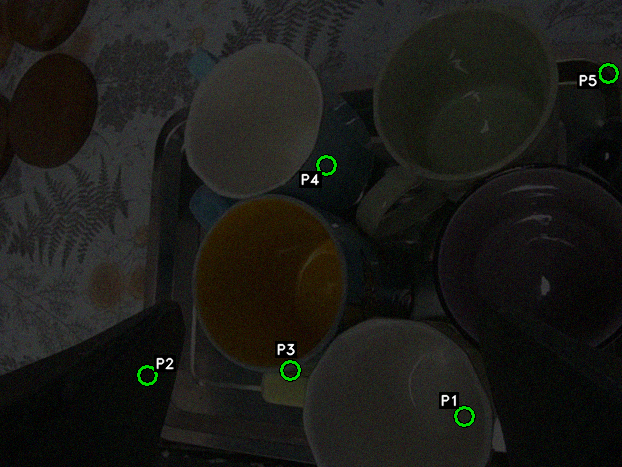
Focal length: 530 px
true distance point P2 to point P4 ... 169mm
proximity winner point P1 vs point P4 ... Point P1
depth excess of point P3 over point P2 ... 130mm
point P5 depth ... 294mm
